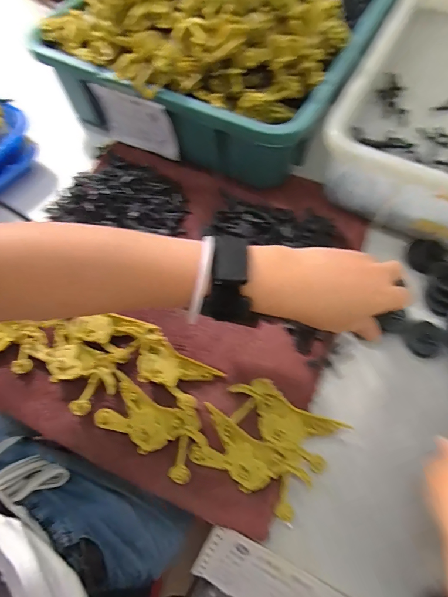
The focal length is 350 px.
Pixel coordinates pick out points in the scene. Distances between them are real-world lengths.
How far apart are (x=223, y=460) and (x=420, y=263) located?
0.291 metres

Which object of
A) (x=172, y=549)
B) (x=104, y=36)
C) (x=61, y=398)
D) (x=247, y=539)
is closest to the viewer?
(x=247, y=539)

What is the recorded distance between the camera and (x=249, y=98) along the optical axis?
377 millimetres

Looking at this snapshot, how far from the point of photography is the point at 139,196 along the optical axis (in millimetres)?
411

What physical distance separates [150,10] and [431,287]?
0.438 metres

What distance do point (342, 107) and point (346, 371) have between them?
0.273 m

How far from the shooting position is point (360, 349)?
1.143 ft

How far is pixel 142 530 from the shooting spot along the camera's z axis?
437 mm

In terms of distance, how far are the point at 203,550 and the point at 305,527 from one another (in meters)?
0.102

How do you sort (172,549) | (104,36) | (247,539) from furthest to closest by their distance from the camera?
(172,549)
(104,36)
(247,539)

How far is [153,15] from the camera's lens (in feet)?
1.311

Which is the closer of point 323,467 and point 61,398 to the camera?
point 323,467

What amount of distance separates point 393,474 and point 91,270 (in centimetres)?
28.9

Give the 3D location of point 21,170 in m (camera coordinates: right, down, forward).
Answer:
(-0.256, -0.161, 0.443)

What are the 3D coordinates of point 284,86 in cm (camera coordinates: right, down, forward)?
(6.6, -23.2, 38.3)

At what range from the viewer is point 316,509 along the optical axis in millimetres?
289

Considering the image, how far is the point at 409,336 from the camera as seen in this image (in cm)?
35.2

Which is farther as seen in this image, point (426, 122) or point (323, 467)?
point (426, 122)

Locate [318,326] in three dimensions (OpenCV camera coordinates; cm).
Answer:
(7.2, 2.1, 26.9)

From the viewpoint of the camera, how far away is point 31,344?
343mm

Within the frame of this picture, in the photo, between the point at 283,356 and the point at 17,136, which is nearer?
the point at 283,356

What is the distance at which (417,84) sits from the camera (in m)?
0.512

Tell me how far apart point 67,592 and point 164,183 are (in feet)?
1.441
